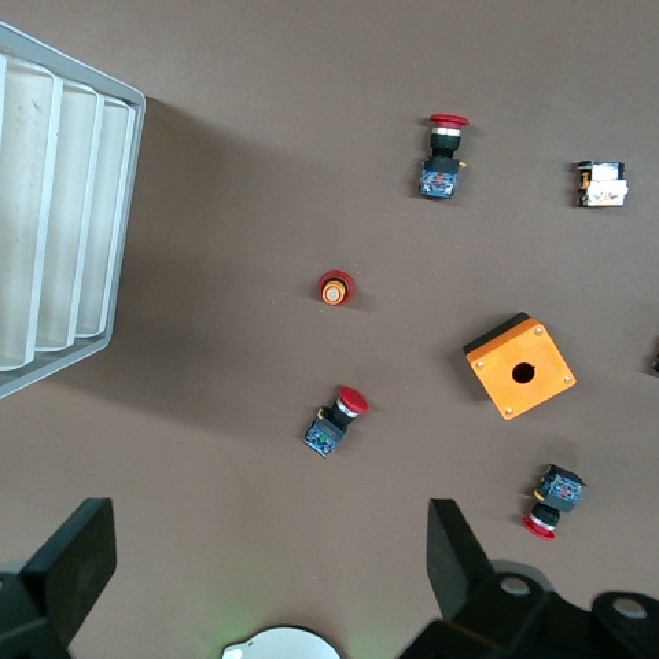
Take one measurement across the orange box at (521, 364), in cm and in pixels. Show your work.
Real span ≈ 7.6 cm
Edge pixels: (484, 386), (554, 345)
Apparent span = √((554 - 484)² + (386 - 345)²) = 81 px
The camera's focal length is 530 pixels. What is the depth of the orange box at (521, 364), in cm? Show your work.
Depth = focal length · real span / apparent span = 530 · 7.6 / 81 = 49.7 cm
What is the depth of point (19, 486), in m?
0.688
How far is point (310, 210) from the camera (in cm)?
56.4
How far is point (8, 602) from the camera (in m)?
0.103
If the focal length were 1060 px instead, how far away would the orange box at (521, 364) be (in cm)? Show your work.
Depth = focal length · real span / apparent span = 1060 · 7.6 / 81 = 99.5 cm
